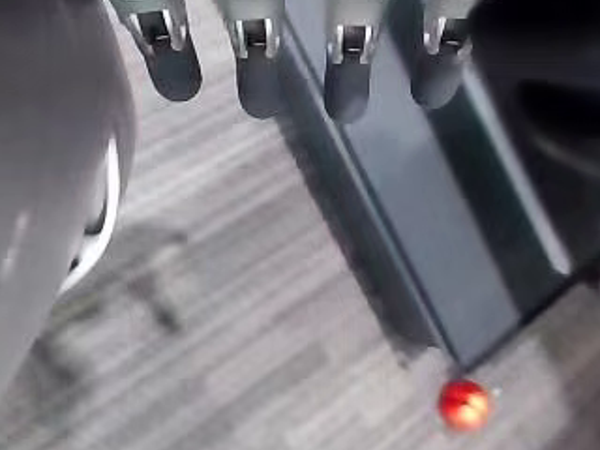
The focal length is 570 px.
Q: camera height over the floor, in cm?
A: It's 61 centimeters up.
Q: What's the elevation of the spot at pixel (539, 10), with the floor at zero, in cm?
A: Its height is 56 centimeters.
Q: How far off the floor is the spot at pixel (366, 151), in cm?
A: Its height is 13 centimeters.
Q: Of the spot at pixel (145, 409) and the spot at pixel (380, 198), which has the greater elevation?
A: It's the spot at pixel (380, 198).
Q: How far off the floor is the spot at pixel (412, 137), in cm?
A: Its height is 13 centimeters.
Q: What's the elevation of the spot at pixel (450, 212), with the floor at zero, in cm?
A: It's 14 centimeters up.
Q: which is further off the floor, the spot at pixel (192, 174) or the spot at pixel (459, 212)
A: It's the spot at pixel (459, 212).
